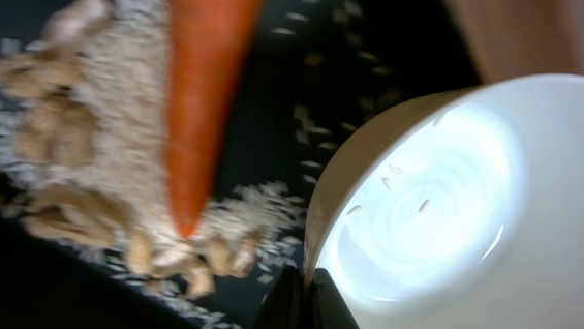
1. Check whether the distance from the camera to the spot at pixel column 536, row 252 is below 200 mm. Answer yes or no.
Yes
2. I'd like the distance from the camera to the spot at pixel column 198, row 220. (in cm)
14.4 cm
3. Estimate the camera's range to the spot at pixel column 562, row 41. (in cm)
17.3 cm
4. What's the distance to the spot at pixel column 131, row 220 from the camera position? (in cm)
14.5 cm
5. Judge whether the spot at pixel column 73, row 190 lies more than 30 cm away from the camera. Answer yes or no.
No
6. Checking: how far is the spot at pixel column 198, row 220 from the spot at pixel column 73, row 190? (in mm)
50 mm
